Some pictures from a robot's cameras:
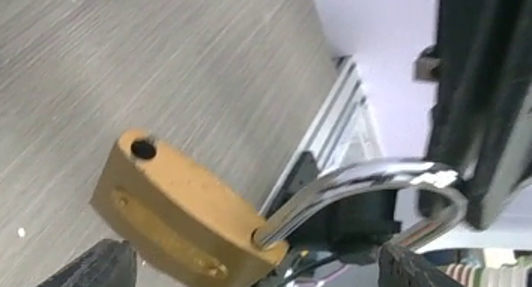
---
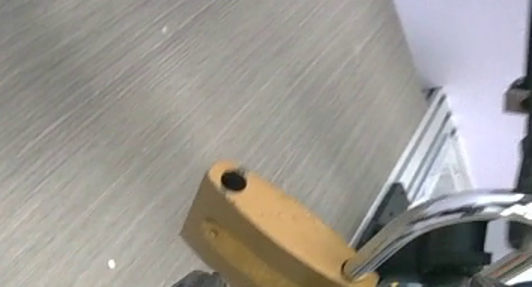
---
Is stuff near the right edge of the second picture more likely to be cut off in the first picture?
no
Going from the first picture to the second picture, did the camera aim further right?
no
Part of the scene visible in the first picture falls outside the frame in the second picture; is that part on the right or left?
right
